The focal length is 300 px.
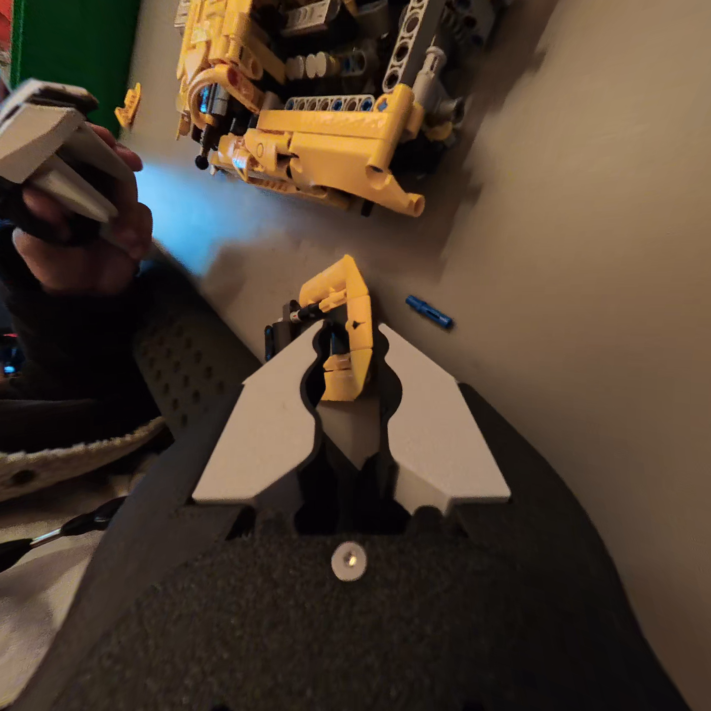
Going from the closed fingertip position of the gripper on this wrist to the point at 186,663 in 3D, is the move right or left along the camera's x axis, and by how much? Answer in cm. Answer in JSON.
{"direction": "left", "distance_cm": 2.2}

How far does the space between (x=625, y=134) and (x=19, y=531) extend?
1.211 feet

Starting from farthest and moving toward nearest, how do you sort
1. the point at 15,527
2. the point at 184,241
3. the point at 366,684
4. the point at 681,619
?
the point at 184,241 → the point at 15,527 → the point at 681,619 → the point at 366,684

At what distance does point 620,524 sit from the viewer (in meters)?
0.096

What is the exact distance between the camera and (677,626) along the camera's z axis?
0.287ft

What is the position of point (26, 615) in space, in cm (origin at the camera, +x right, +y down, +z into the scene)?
(-19.2, 15.2, 17.4)

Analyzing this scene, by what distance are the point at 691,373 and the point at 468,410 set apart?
6.7 cm

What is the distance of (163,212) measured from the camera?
0.339 metres

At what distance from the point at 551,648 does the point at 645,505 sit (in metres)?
0.082

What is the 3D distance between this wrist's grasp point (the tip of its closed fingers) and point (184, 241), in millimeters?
249

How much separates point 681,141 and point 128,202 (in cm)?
31.9

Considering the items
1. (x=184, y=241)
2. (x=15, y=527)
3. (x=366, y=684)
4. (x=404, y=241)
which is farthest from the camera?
(x=184, y=241)

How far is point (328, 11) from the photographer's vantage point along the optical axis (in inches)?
4.59

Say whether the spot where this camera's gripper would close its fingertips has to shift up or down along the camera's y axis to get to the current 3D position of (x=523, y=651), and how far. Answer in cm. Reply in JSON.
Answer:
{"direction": "down", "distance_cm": 5.5}

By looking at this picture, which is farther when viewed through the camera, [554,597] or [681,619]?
[681,619]

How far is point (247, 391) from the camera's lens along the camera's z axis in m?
0.091

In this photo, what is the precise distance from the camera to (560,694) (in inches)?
1.46

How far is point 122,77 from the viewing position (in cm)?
42.6

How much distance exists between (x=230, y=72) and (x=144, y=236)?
18.4cm

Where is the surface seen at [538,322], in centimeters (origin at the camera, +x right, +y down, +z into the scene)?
(6.8, -1.2, 11.1)

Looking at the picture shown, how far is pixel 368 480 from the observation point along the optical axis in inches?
6.02

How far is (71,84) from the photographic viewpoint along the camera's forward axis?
39.6 centimetres

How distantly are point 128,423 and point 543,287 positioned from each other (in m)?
0.369

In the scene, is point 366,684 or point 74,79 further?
point 74,79

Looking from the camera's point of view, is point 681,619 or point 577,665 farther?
point 681,619

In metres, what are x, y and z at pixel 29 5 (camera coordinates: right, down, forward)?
(-0.375, -0.403, 0.343)

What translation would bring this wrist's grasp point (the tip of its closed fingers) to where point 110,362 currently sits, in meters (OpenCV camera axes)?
(-0.256, 0.022, 0.161)
